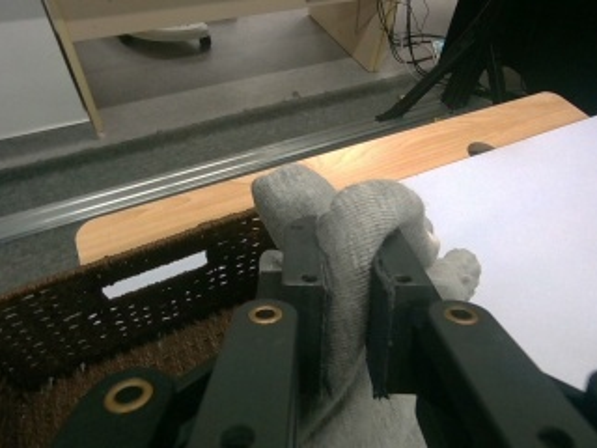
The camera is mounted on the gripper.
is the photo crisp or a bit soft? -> it's a bit soft and grainy, without much fine detail.
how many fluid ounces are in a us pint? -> there are 16 us fluid ounces in a us pint.
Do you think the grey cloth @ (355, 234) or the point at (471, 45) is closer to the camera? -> The grey cloth @ (355, 234).
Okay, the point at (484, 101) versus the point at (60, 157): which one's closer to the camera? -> The point at (60, 157).
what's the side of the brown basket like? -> it has a woven look with lots of little holes in it.
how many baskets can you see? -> there's just one basket.
